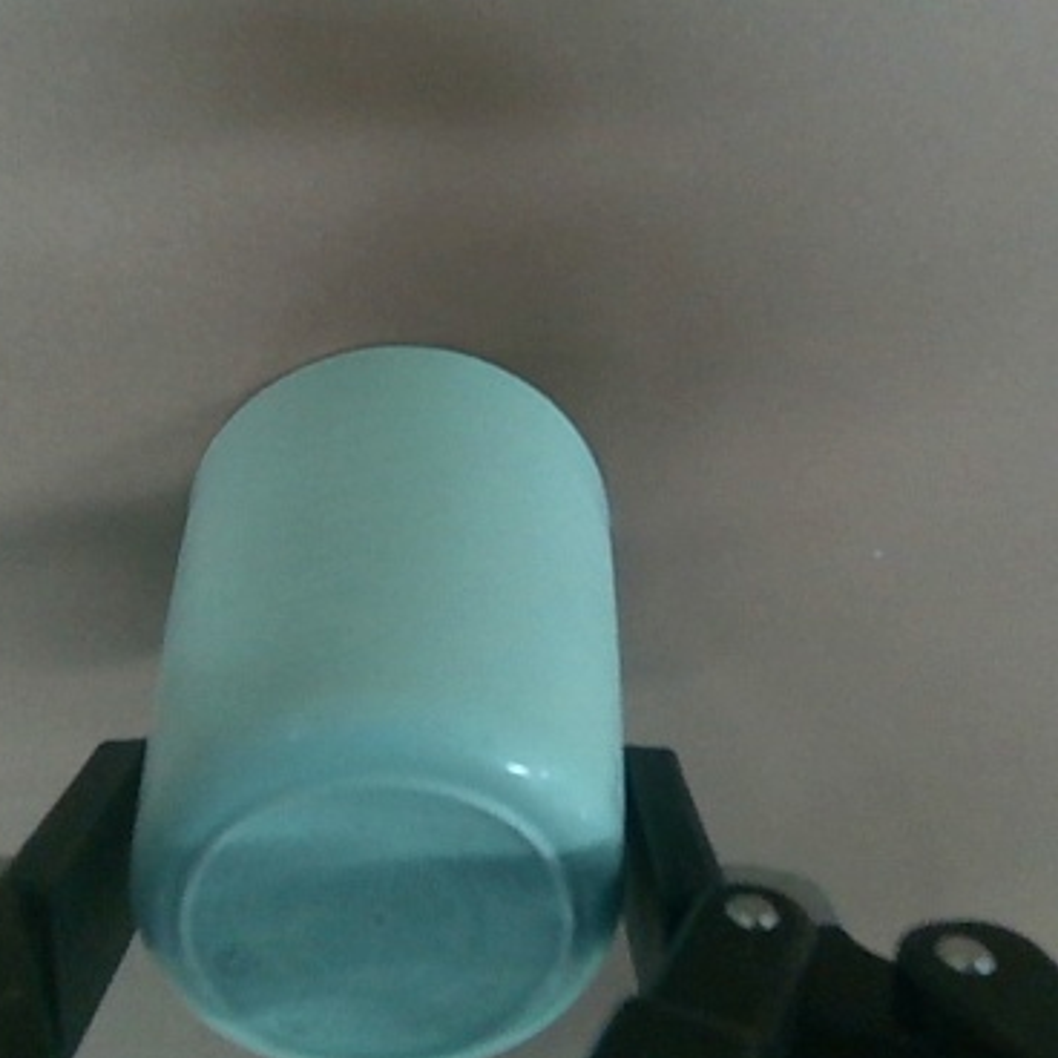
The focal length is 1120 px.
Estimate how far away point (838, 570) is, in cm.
20.5
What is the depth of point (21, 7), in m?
0.161
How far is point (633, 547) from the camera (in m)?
0.202
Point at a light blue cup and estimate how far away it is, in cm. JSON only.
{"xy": [378, 863], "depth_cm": 12.4}
